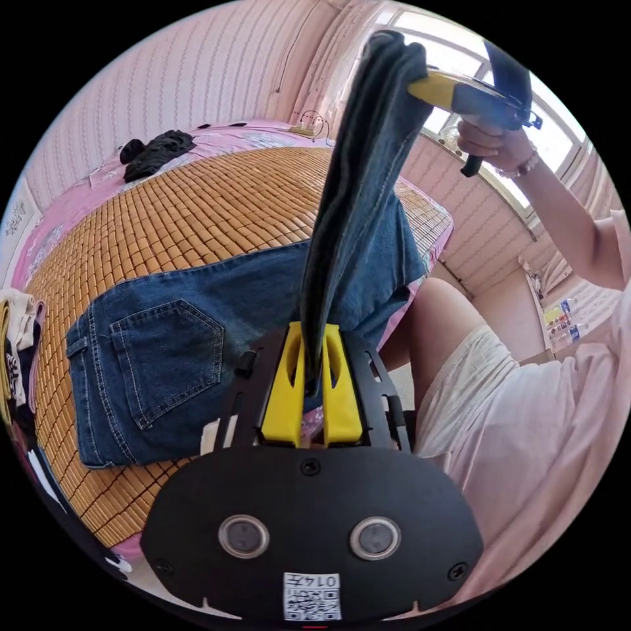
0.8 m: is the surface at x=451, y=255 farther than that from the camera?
yes
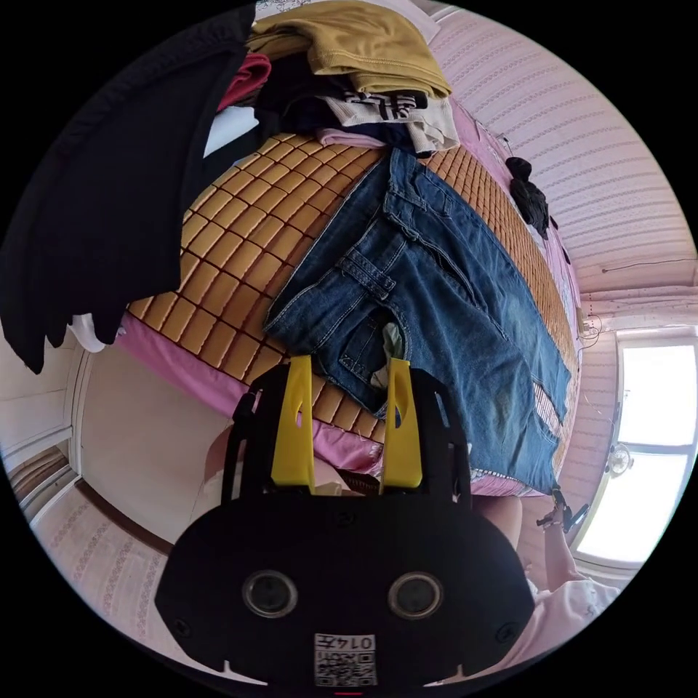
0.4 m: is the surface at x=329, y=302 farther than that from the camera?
no
